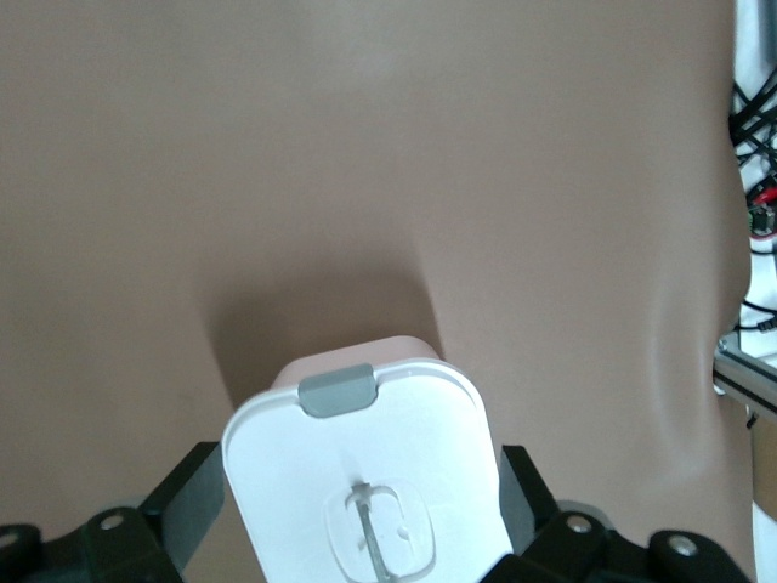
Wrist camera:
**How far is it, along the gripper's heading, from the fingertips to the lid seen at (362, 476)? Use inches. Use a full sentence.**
Looking down the gripper's axis, the fingertips are behind the lid seen at (362, 476) by 9.5 inches.

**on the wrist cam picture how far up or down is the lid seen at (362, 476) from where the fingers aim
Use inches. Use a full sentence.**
To line the gripper up with the lid seen at (362, 476) in its own frame, it must move 4.7 inches down.

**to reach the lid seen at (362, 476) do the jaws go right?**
nope

